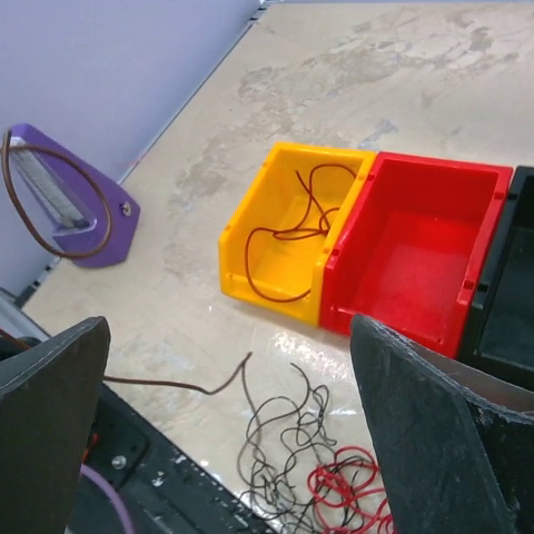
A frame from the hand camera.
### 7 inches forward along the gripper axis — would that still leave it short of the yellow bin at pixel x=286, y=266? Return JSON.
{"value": true}

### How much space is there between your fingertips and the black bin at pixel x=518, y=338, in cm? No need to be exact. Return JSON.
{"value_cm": 34}

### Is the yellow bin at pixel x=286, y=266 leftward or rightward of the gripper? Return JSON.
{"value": "right"}

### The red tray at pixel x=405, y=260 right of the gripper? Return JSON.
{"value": true}

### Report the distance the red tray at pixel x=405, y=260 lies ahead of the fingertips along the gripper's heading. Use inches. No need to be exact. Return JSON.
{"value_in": 9}

